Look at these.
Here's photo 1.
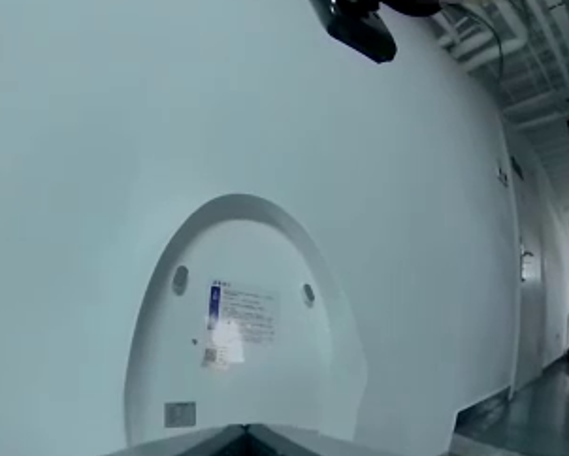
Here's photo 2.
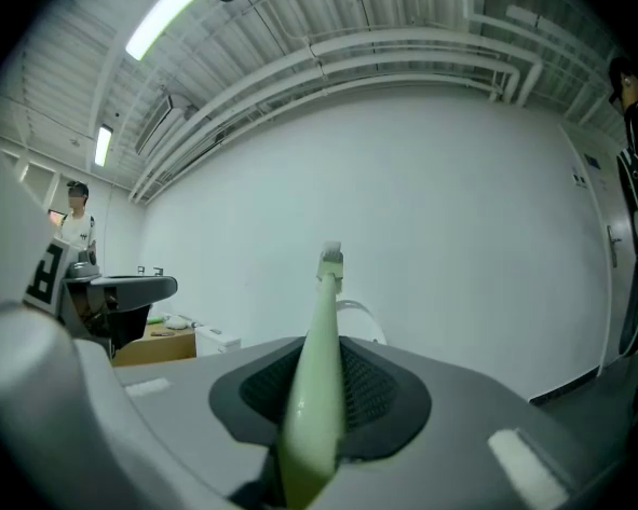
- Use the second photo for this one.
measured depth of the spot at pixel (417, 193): 0.72 meters
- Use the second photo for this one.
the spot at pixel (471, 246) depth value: 0.58 meters
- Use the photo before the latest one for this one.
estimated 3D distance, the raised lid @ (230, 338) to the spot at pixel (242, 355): 0.04 meters
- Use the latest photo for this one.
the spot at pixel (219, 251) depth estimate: 1.19 meters
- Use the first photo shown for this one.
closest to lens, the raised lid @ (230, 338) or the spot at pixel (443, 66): the raised lid @ (230, 338)
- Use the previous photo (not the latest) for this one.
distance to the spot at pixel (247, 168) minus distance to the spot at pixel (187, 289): 0.18 meters
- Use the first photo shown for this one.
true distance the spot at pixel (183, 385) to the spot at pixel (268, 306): 0.21 meters
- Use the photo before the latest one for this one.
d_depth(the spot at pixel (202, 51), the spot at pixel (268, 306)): 0.12 meters
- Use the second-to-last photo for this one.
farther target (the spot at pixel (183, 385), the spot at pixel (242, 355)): the spot at pixel (242, 355)
